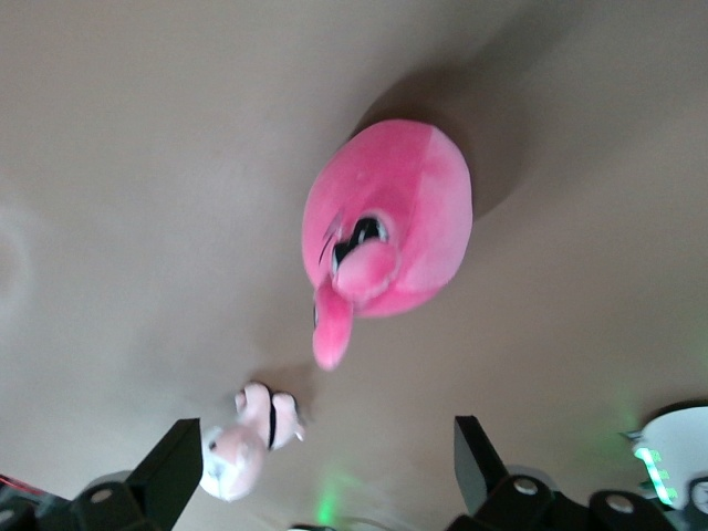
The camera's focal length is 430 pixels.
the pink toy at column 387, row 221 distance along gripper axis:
5.4 in
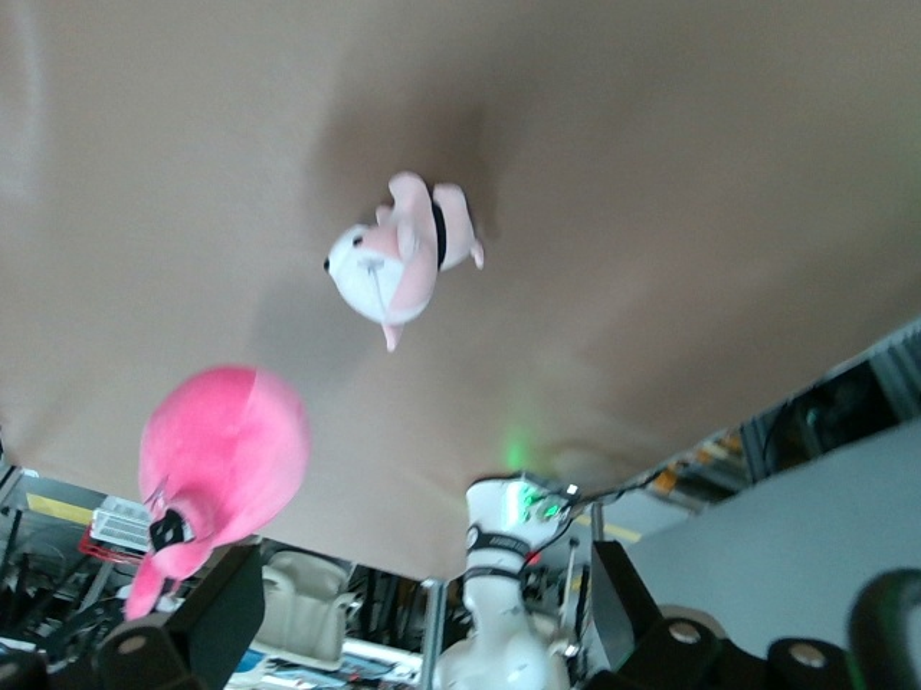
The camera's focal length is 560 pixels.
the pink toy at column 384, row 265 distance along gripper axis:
15.8 in
